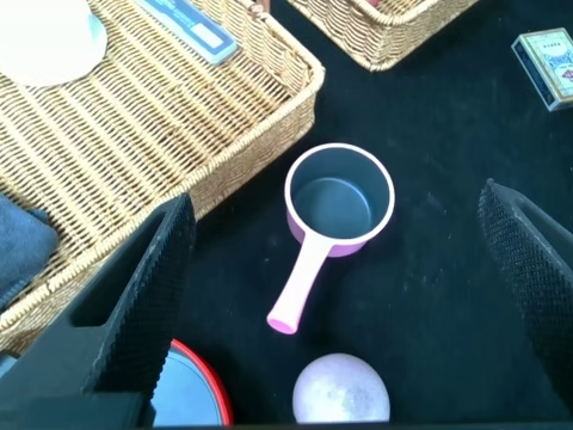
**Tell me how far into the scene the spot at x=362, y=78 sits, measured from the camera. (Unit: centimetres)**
40.5

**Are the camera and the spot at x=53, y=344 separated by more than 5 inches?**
no

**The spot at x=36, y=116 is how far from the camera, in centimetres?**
36.2

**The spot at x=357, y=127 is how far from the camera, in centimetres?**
38.2

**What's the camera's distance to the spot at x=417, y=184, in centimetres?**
36.2

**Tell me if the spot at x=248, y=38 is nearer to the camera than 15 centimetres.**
no

